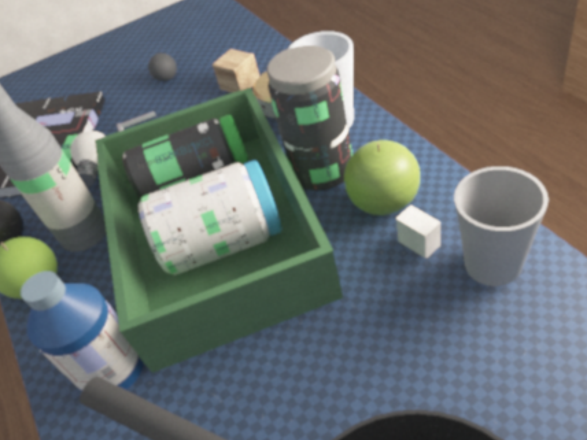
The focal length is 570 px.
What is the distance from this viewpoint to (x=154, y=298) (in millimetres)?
619

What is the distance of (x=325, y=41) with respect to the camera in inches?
28.68

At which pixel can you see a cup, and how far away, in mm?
[498, 209], 550 mm

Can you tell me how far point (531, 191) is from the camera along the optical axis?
1.676ft

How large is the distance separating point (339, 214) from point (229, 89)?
318mm

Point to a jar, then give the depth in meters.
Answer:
[209, 217], 0.578 meters

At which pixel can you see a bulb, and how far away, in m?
(85, 156), 0.755 m

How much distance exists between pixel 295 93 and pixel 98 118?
42.2 cm

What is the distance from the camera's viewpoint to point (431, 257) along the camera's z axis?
0.587 m

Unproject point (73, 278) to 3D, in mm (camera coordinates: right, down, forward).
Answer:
(-250, 68, 666)

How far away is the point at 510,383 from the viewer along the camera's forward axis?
478 mm

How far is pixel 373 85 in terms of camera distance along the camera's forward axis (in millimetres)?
2293

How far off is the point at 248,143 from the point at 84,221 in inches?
9.06

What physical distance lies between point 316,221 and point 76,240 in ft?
1.003

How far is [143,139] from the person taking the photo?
72.4 cm

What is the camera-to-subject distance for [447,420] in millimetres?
376

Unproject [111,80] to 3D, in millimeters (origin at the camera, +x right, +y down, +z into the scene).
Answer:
(-294, -226, 959)
